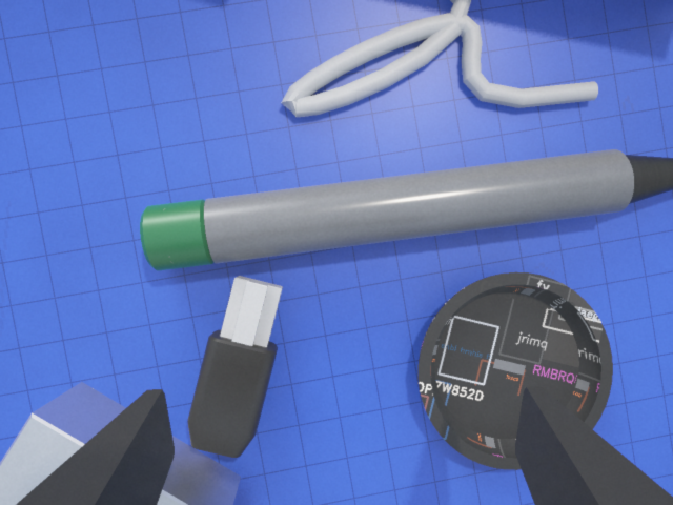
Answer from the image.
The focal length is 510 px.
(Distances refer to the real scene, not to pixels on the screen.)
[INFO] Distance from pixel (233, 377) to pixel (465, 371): 60 mm
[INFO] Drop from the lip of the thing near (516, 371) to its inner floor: 6 mm
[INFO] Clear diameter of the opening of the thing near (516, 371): 44 mm
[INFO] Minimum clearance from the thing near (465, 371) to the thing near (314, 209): 12 mm
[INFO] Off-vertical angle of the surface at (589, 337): 19°
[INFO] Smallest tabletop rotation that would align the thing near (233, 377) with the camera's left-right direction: 76°
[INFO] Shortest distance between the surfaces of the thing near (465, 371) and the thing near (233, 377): 36 mm
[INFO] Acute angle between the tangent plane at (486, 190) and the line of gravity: 82°
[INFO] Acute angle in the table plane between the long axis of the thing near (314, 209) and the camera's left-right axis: 7°
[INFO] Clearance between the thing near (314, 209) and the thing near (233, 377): 4 mm
